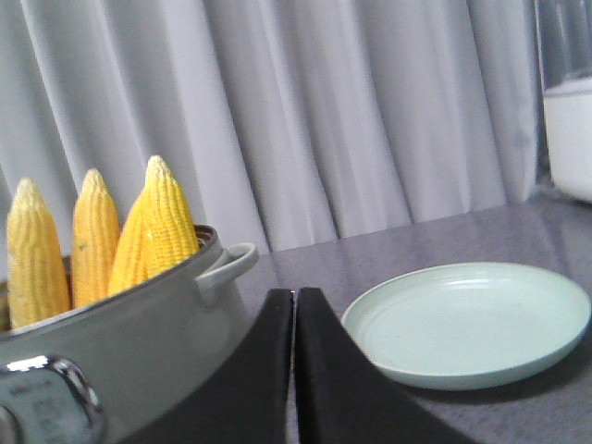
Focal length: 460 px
Tell me the x, y and z of the corn as seen from the camera, in inches, with x forward, y left, z up. -> [18.3, 7.9, -0.2]
